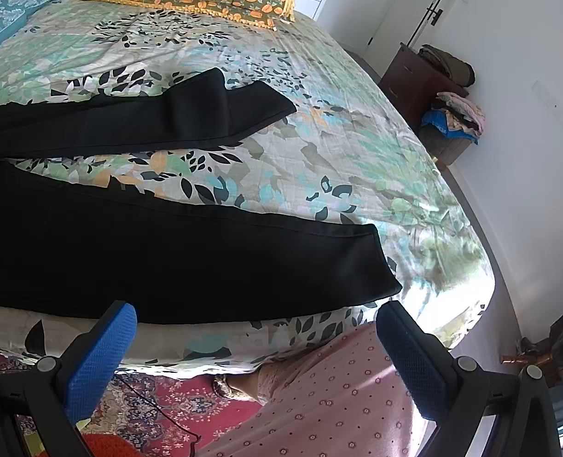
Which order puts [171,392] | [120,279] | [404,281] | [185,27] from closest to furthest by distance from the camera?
[120,279] → [404,281] → [171,392] → [185,27]

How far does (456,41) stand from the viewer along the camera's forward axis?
166.3 centimetres

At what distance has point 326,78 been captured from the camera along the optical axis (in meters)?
0.798

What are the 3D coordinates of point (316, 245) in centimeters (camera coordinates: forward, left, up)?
(39.5, -5.0, -2.4)

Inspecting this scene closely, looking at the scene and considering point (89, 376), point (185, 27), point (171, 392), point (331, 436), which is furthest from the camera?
point (185, 27)

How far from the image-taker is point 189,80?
462 mm

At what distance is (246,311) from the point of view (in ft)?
1.012

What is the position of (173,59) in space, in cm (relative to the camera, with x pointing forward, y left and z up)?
(58.9, 26.6, 43.1)

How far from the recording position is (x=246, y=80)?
62.7 centimetres

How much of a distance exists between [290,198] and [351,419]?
0.332m

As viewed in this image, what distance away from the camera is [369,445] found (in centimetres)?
15.0

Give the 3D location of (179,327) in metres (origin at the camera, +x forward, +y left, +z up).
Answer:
(0.273, 0.106, -0.106)

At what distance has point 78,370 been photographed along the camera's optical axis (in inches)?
2.34

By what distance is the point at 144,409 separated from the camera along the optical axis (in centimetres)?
52.0

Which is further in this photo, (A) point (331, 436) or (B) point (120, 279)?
(B) point (120, 279)

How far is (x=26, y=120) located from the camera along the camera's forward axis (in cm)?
33.0

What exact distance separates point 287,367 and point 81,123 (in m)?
0.492

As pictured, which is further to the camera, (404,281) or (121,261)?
(404,281)

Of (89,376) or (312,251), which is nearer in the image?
(89,376)

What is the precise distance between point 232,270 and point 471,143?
2130 millimetres

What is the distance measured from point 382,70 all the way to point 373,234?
9.551 feet

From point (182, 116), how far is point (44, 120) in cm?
27.1

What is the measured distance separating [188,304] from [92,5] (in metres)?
1.316
